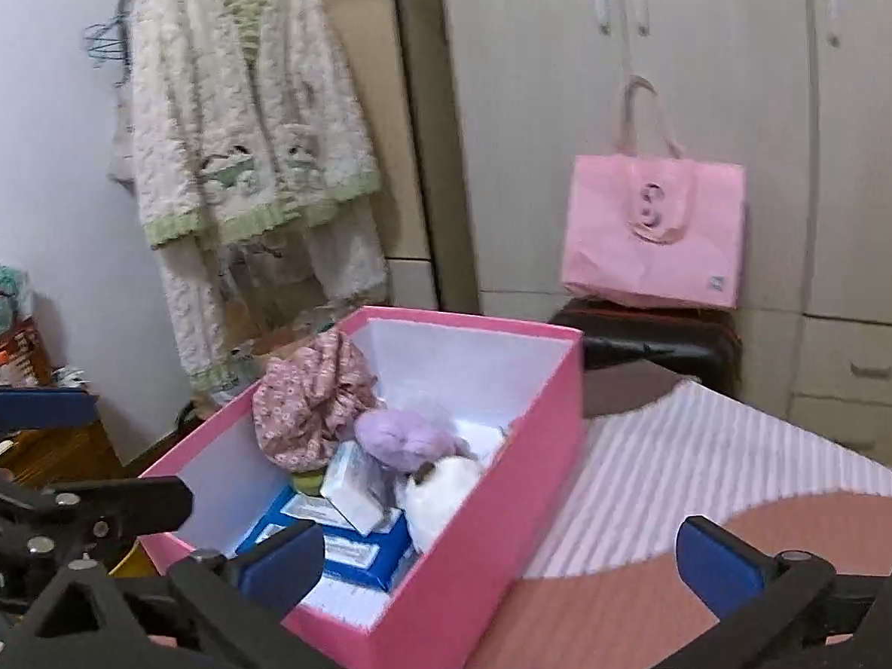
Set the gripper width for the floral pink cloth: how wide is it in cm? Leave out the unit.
10.4
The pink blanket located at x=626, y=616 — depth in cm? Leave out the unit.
32.7
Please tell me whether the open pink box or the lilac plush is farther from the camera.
lilac plush
